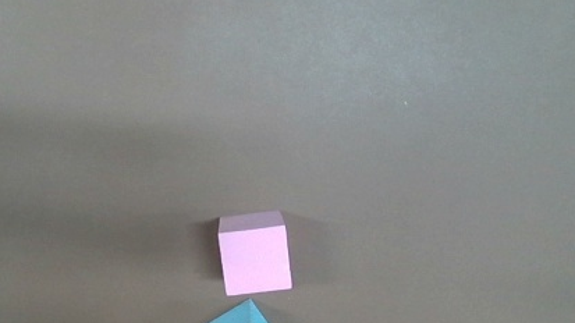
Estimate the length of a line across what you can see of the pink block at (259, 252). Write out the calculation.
True size: about 6.0 cm
Opposite edges: (221, 257), (289, 249)
Apparent size = sqrt((289 - 221)^2 + (257 - 249)^2) = 68 px
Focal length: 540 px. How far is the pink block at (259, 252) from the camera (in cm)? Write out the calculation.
Distance from the camera = focal length * true size / apparent size = 540 * 6.0 / 68 = 47.6 cm
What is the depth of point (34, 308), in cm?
56.2
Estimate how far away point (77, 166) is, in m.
0.525
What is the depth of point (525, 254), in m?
0.531
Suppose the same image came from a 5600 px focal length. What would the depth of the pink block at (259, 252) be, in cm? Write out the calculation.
Distance from the camera = focal length * true size / apparent size = 5600 * 6.0 / 68 = 494.1 cm
